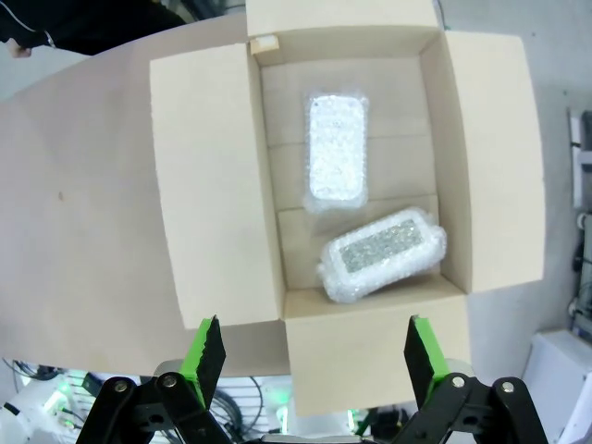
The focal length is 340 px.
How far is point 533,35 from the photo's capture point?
47.32 inches

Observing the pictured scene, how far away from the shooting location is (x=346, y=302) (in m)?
0.438

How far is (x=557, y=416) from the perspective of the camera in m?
1.131

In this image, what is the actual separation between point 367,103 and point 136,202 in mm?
384

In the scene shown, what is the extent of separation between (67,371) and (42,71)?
61.16 inches

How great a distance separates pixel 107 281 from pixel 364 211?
0.453 m

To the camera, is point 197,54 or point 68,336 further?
point 68,336

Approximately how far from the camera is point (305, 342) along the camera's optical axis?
0.407m

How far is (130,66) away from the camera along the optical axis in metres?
0.464

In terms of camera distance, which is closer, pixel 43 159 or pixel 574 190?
pixel 43 159

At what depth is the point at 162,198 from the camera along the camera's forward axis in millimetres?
373

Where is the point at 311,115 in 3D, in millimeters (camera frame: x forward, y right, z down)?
(417, 19, -148)

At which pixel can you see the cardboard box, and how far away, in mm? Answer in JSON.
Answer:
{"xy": [215, 176], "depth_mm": 376}

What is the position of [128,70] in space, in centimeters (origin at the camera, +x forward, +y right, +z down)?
(46.6, -28.0, -26.5)

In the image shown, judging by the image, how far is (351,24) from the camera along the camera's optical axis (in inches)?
13.63

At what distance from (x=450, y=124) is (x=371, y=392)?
1.192 ft

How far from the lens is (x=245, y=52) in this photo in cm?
35.8

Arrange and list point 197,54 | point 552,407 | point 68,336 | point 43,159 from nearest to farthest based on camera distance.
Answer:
point 197,54 → point 43,159 → point 68,336 → point 552,407
